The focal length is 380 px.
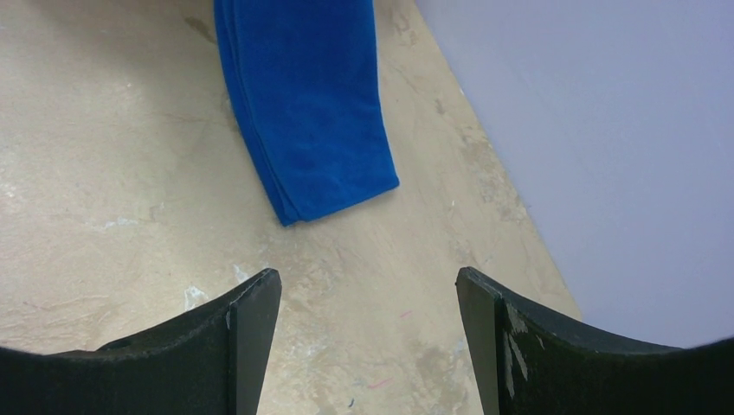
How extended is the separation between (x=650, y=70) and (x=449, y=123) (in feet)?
0.750

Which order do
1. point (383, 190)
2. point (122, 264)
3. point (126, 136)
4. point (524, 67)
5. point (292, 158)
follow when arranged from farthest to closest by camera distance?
point (524, 67), point (383, 190), point (292, 158), point (126, 136), point (122, 264)

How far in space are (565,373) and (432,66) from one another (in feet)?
1.707

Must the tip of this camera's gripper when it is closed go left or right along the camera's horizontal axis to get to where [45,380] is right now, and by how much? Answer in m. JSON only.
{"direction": "left", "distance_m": 0.038}

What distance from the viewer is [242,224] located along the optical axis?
314 millimetres

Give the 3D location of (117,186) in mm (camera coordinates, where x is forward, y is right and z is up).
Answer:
(267, -184, 19)

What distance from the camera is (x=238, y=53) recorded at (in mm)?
309

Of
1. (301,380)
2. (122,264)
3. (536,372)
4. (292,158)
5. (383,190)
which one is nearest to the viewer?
(536,372)

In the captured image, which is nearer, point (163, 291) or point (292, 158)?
point (163, 291)

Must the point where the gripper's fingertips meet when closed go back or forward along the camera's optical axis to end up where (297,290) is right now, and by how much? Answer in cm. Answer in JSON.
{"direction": "forward", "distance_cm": 18.0}

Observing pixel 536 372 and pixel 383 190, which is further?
pixel 383 190

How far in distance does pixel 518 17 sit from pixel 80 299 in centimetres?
52.6

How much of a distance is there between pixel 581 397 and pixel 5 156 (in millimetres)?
325

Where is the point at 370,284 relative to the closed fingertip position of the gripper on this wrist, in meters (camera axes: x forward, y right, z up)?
(0.227, -0.001, -0.045)

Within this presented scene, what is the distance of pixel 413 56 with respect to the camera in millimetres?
508

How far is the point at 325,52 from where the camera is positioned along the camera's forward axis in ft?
1.121

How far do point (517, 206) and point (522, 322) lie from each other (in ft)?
1.691

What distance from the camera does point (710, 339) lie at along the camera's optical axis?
49.1 cm

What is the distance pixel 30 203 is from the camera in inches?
9.31

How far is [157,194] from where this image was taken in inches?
11.07

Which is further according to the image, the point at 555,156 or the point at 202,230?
the point at 555,156

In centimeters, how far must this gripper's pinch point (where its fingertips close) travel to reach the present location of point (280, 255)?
19.6

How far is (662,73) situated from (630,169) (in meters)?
0.115

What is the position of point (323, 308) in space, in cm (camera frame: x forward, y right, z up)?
(33.9, -4.6, -8.6)

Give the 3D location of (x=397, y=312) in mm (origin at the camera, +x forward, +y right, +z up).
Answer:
(386, 24, -103)

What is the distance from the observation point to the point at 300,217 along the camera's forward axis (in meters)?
0.337

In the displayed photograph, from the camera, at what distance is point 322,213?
0.350 metres
